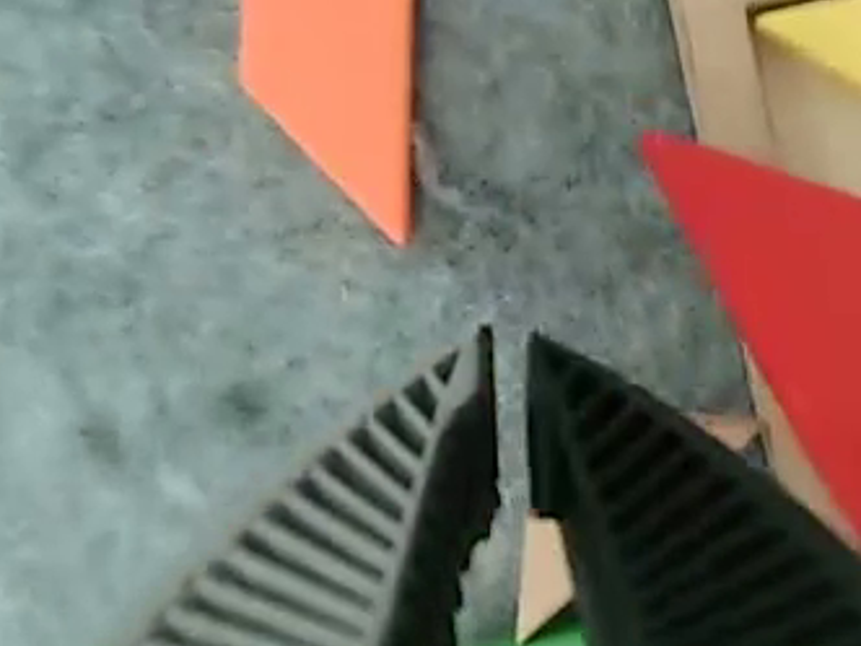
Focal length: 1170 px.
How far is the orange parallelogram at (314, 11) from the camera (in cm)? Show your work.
True span ≈ 2.5 cm
Endpoints: (239, 11), (418, 11)
Apparent span = 418 - 239 = 179 px
Depth = focal length · true span / apparent span = 1170 · 2.5 / 179 = 16.3 cm
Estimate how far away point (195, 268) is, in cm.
17.5
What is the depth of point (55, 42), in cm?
17.1
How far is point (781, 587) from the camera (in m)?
0.092
